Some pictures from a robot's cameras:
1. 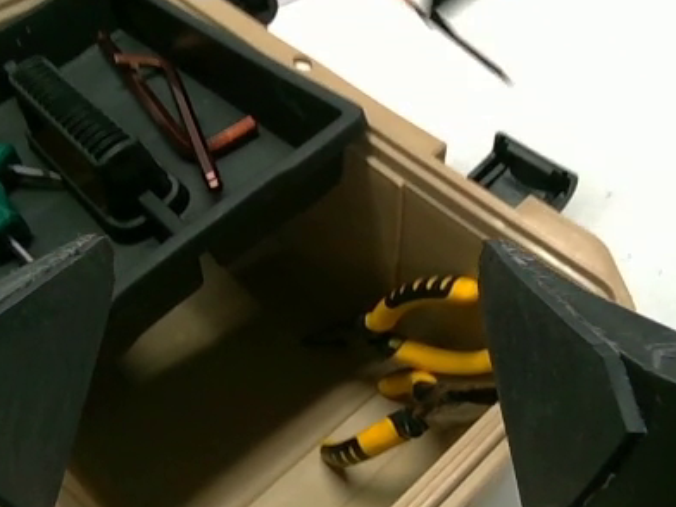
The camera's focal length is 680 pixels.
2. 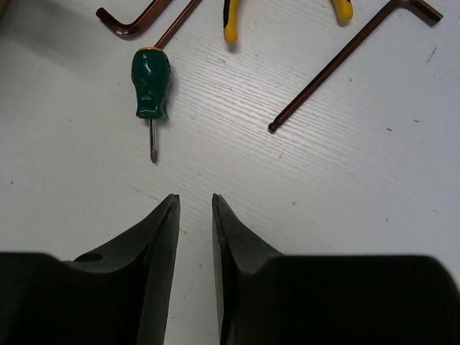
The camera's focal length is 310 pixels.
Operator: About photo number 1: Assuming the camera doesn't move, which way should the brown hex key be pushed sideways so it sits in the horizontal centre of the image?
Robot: right
